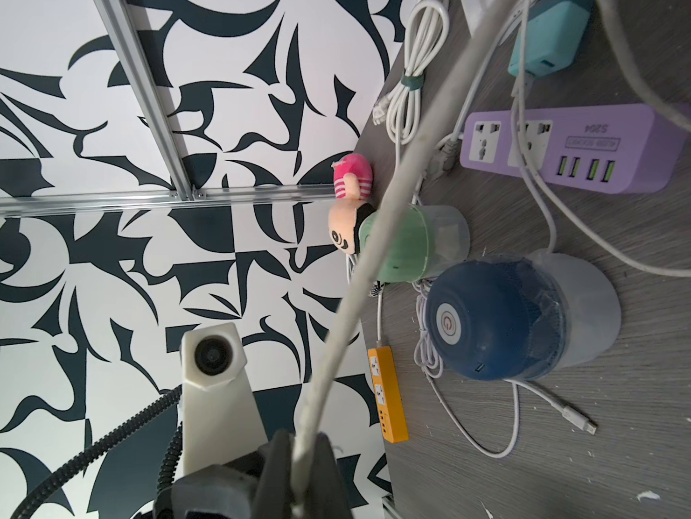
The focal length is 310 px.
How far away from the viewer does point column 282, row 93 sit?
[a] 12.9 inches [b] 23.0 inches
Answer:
b
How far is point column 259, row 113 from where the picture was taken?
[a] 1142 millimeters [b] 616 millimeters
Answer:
b
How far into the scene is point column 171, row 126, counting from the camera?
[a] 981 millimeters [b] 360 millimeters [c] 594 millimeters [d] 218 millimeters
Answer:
c
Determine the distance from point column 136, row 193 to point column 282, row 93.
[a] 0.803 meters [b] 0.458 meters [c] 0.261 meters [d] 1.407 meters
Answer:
b
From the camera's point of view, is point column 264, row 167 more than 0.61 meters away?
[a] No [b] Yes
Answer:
b
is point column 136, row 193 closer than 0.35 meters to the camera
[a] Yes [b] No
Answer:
b
